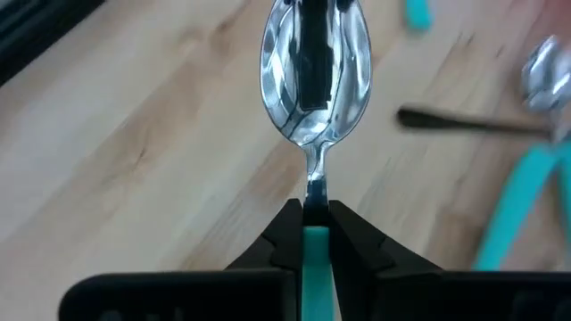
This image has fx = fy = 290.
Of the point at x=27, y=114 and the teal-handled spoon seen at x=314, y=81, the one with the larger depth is the point at x=27, y=114.
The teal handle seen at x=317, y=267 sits 92 mm from the camera.
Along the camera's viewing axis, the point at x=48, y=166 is 195 mm out.
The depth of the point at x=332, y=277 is 94 mm.
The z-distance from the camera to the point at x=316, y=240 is 92 mm.
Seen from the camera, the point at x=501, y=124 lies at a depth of 222 mm.
